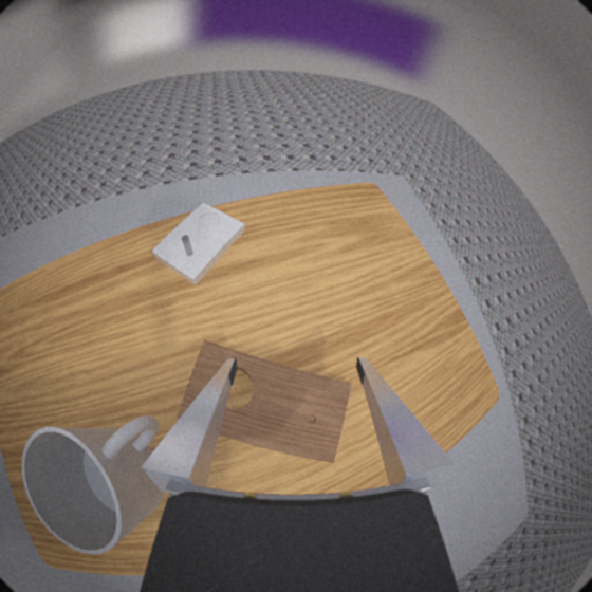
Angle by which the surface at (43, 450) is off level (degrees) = 90
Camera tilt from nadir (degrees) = 28
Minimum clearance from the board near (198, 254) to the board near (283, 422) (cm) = 6.1
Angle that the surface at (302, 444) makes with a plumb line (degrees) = 90
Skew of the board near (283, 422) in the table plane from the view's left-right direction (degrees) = 14
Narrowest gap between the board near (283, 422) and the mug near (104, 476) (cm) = 1.9
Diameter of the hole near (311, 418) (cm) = 0.8
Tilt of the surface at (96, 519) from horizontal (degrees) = 90
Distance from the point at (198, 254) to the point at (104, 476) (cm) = 21.1
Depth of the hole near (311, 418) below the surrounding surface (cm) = 0.4
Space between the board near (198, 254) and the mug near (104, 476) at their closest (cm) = 13.1
